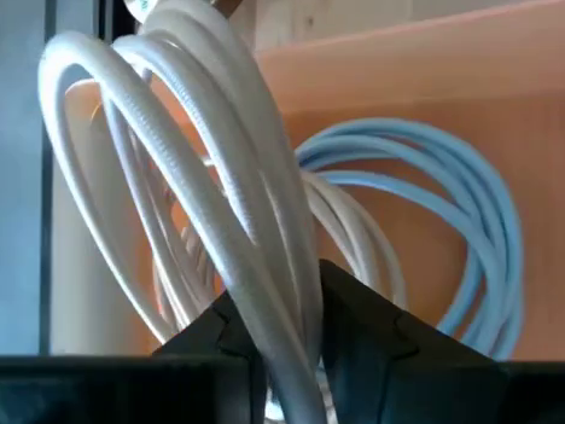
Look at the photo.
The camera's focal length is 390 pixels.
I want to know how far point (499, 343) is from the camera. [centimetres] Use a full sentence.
Seen from the camera, point (499, 343) lies at a depth of 16.7 centimetres.
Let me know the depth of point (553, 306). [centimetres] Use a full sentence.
The camera is separated from point (553, 306) by 17.5 centimetres.
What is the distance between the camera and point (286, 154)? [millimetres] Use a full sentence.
The camera sees point (286, 154) at a depth of 80 millimetres.
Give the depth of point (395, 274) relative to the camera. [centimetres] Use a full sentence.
Point (395, 274) lies at roughly 17.2 centimetres from the camera.
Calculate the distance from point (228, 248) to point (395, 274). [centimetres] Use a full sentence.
Measured in 3D, the distance from point (228, 248) to point (395, 274) is 12.3 centimetres.
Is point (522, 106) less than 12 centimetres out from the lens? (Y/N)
N
